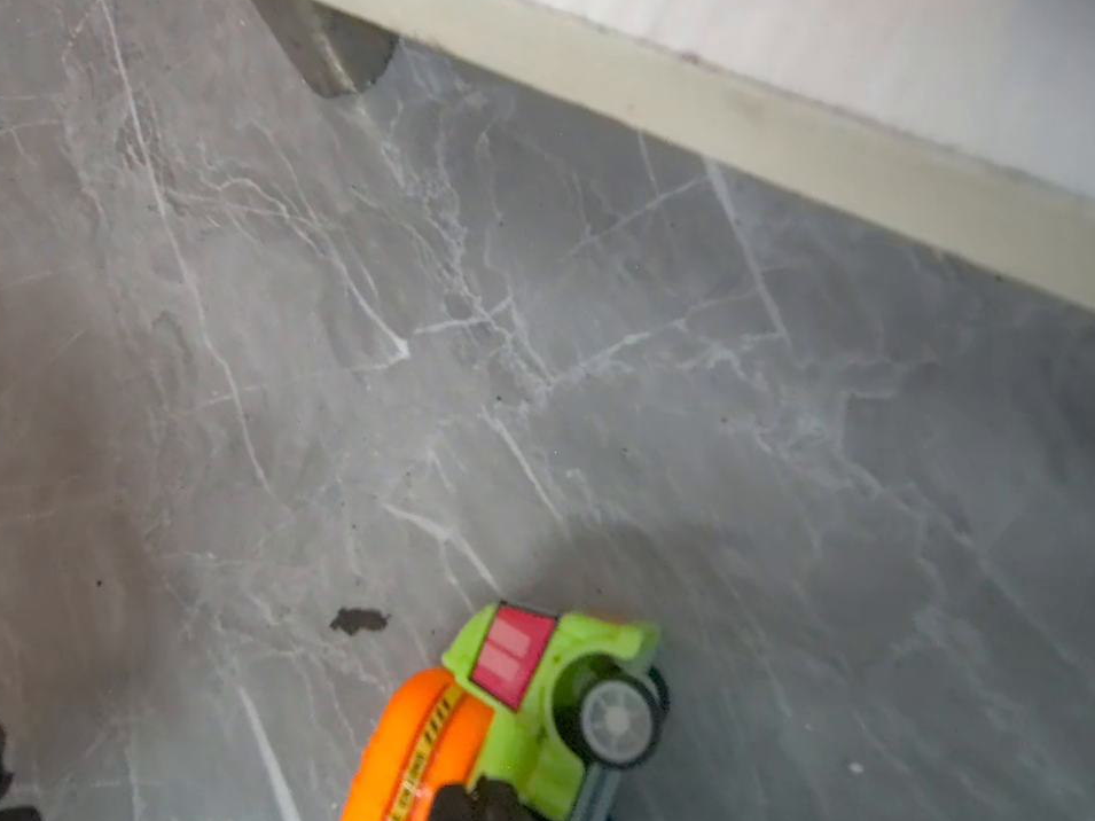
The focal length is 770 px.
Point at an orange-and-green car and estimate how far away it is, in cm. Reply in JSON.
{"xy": [540, 710], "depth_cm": 10.3}
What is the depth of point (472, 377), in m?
0.147
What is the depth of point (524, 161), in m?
0.156
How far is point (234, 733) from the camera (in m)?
0.141
